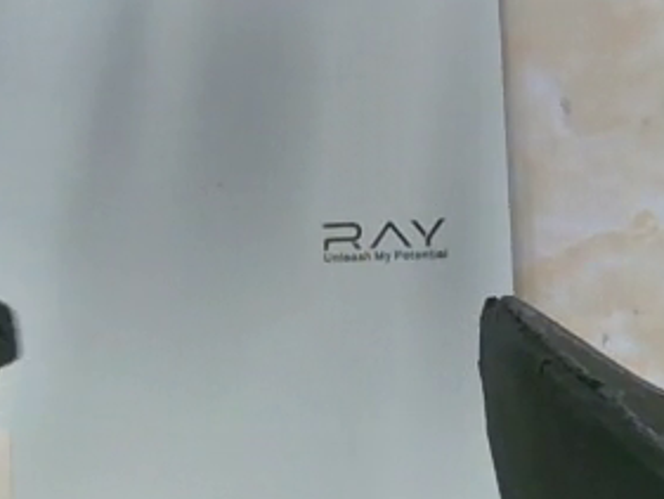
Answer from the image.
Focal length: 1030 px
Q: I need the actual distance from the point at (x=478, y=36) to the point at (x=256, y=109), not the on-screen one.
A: A straight line from the point at (x=478, y=36) to the point at (x=256, y=109) would be 8.1 cm long.
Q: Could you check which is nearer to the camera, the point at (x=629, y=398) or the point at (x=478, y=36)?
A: The point at (x=629, y=398) and the point at (x=478, y=36) differ in depth, and the closer of them is the point at (x=629, y=398).
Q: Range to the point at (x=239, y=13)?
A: The distance from the camera to the point at (x=239, y=13) is 36.5 cm.
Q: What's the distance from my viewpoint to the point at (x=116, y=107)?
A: Along the camera's viewing axis, the point at (x=116, y=107) is 37.6 cm out.
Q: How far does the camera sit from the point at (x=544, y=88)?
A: In camera coordinates, the point at (x=544, y=88) has a depth of 33.9 cm.
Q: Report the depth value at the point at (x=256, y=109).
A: As far as I can tell, the point at (x=256, y=109) is 36.2 cm from the camera.
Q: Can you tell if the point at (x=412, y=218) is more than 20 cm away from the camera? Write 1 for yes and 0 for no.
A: 1
